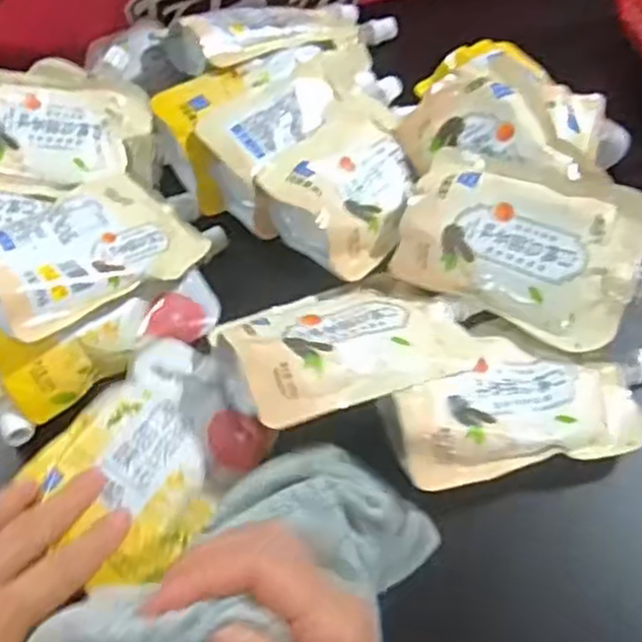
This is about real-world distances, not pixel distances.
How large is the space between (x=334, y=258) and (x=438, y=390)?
0.099 metres

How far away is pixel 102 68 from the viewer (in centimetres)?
49.9

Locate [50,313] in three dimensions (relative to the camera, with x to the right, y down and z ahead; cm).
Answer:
(-14.0, -0.4, 38.0)

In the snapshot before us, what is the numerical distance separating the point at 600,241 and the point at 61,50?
42.7cm

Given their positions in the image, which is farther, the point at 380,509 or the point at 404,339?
the point at 404,339

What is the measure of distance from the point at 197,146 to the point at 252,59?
0.283 feet

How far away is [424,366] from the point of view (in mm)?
379

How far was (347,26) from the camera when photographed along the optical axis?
1.792 feet

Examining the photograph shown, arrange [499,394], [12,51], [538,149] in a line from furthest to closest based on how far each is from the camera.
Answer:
[12,51] > [538,149] > [499,394]

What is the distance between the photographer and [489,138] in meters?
0.445

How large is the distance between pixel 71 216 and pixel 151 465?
14.8cm

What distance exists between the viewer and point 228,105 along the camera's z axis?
0.453 m

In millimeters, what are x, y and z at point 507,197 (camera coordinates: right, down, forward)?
(104, -70, 419)

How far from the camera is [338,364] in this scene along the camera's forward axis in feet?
1.211

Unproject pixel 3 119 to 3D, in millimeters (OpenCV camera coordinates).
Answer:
(-193, -122, 437)

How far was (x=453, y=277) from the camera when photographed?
0.421m

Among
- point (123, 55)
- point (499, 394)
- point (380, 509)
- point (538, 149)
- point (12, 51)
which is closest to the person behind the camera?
point (380, 509)

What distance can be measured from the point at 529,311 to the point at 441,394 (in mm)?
73

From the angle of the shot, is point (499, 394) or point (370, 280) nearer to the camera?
point (499, 394)

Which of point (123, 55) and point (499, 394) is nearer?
point (499, 394)

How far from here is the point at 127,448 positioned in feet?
1.216

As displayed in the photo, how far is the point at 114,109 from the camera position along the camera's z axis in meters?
0.479

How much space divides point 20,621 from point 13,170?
26.5 centimetres
